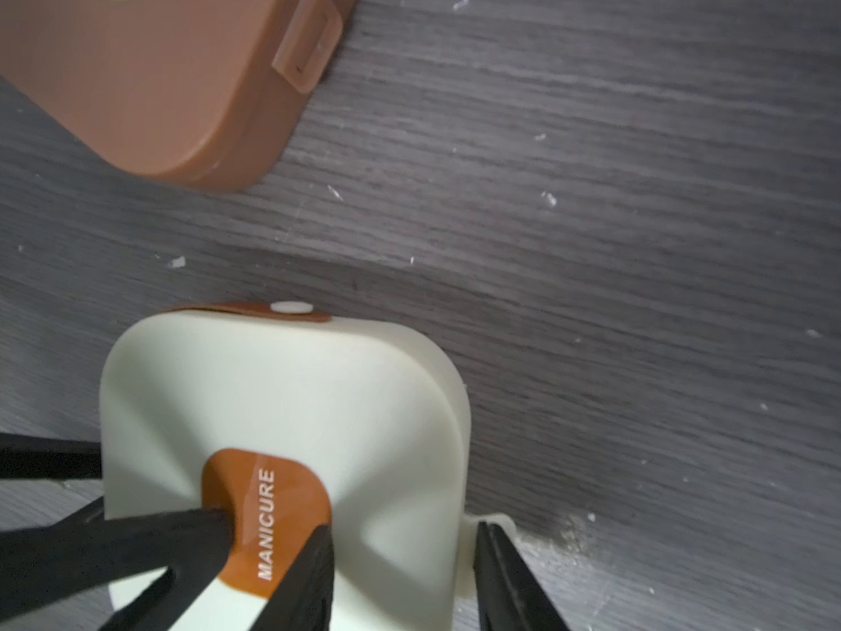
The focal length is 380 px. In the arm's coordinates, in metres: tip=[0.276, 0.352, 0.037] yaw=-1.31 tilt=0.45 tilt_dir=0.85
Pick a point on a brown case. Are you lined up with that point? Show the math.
Brown case: at (180, 74)
Spot straight below the gripper: (423, 539)
Error right in the image ≈ -0.058 m
Error up in the image ≈ 0.107 m
Image right, in the arm's axes = (cos(yaw), sin(yaw)) = (cos(-1.31), sin(-1.31)) = (0.258, -0.966)
Image up, in the arm's axes = (-sin(yaw), cos(yaw)) = (0.966, 0.258)
Move = error right × image right + error up × image up = -0.058 × (0.258, -0.966) + 0.107 × (0.966, 0.258) = (0.088, 0.084) m
Goal = tip + move = (0.276, 0.352) + (0.088, 0.084) = (0.364, 0.436) m
Distance to move = √(0.088² + 0.084²) = 0.122 m
Lined up (within 0.02 m)? 0.122 ≥ 0.02, so no
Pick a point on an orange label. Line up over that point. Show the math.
Orange label: at (273, 496)
Spot straight below the gripper: (423, 539)
Error right in the image ≈ -0.038 m
Error up in the image ≈ 0.009 m
Image right, in the arm's axes = (cos(yaw), sin(yaw)) = (cos(-1.31), sin(-1.31)) = (0.258, -0.966)
Image up, in the arm's axes = (-sin(yaw), cos(yaw)) = (0.966, 0.258)
Move = error right × image right + error up × image up = -0.038 × (0.258, -0.966) + 0.009 × (0.966, 0.258) = (-0.001, 0.039) m
Goal = tip + move = (0.276, 0.352) + (-0.001, 0.039) = (0.275, 0.391) m
Distance to move = √((-0.001)² + 0.039²) = 0.039 m
Lined up to begin with (within 0.02 m)? 0.039 ≥ 0.02, so no
